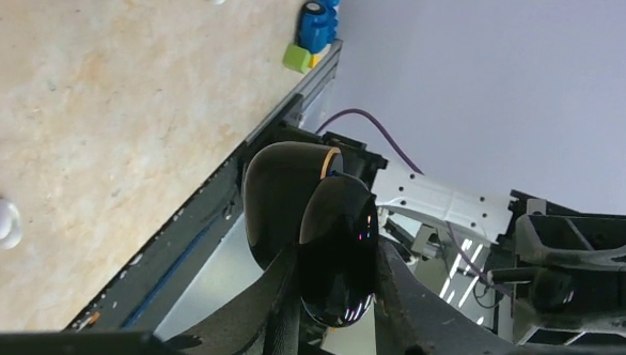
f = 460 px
For the surface at (617, 182) versus the surface at (108, 190), closer to the camera is the surface at (108, 190).
For the surface at (140, 282) versus the surface at (262, 74), closer to the camera is the surface at (140, 282).
For the surface at (537, 168) versus the surface at (231, 232), closer to the camera is the surface at (231, 232).
The distance of the surface at (617, 182) from the surface at (140, 282) is about 82.3 centimetres.
